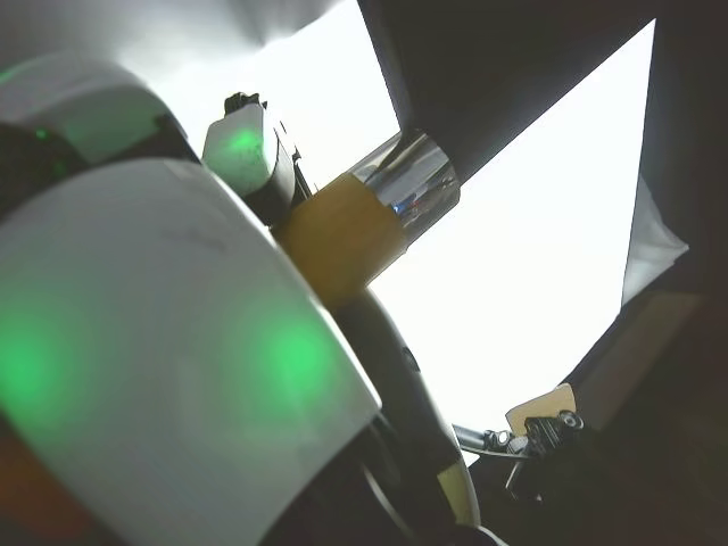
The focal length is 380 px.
1. What depth would a depth sensor at the camera report for the spot at (611, 358)?
around 2045 millimeters
2. What depth would a depth sensor at the camera report for the spot at (654, 448)?
around 1792 millimeters
3. What depth would a depth sensor at the camera report for the spot at (705, 170)?
around 528 millimeters
